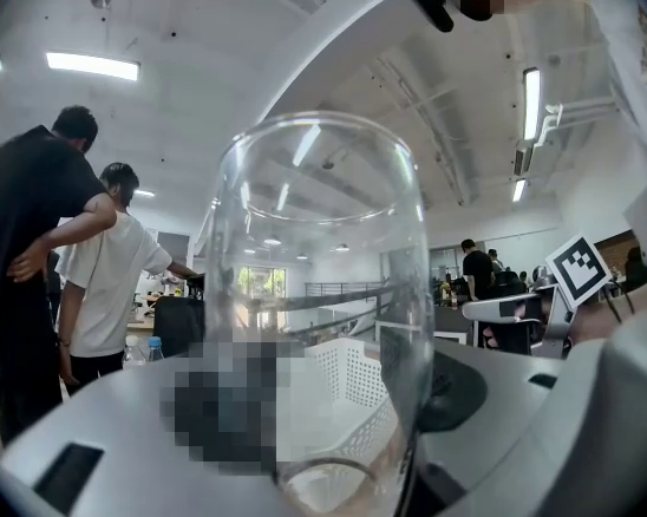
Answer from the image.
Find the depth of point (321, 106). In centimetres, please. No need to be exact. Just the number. 212
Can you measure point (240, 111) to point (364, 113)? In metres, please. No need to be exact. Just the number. 1.92
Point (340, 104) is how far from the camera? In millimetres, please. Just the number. 2036
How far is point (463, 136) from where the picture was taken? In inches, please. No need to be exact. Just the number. 82
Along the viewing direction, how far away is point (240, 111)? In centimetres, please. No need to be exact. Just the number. 211
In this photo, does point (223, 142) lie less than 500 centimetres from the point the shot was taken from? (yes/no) Yes.
